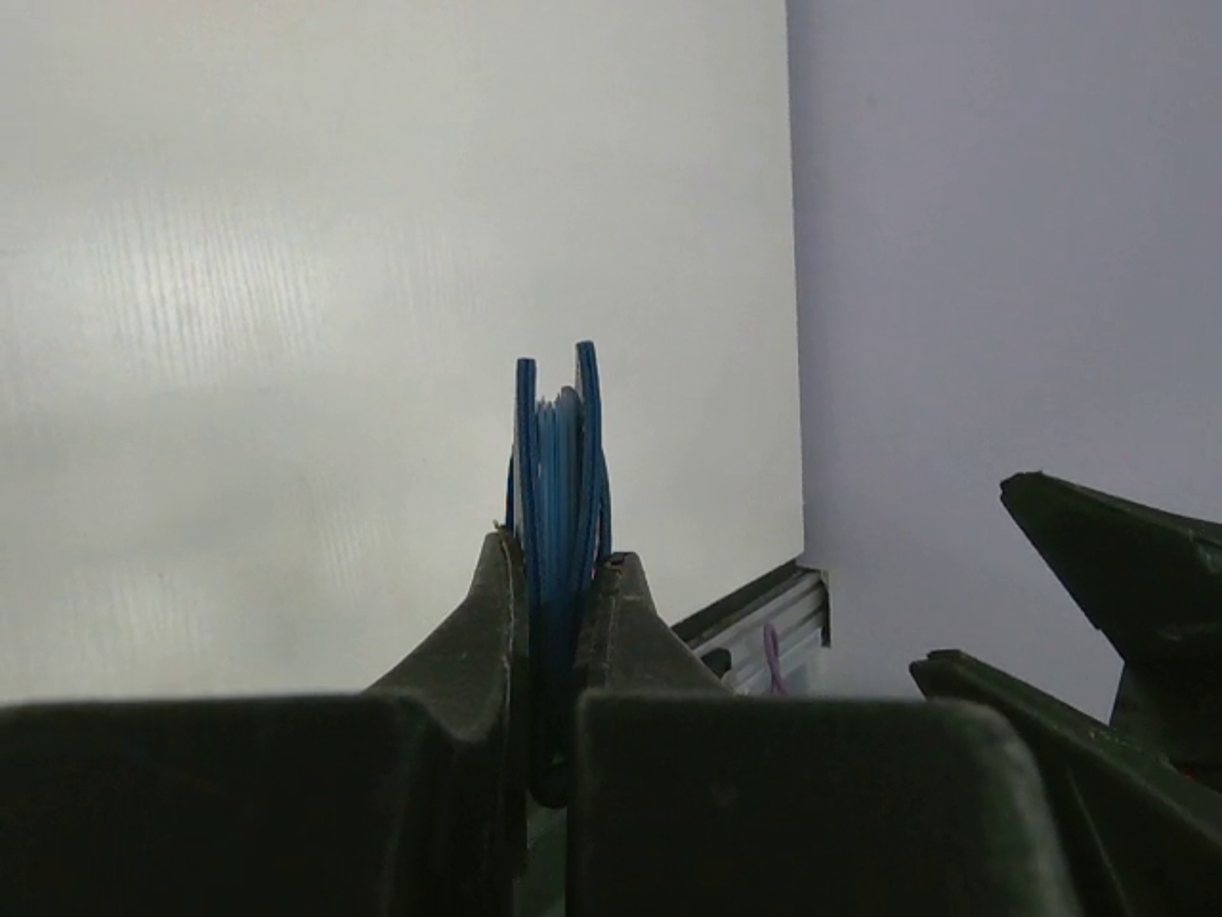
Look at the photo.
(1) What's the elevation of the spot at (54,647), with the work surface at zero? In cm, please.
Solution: 0.0 cm
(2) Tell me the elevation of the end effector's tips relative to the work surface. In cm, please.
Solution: 26.4 cm
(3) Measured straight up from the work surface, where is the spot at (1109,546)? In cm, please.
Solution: 33.6 cm
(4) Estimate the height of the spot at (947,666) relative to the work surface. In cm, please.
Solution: 31.3 cm
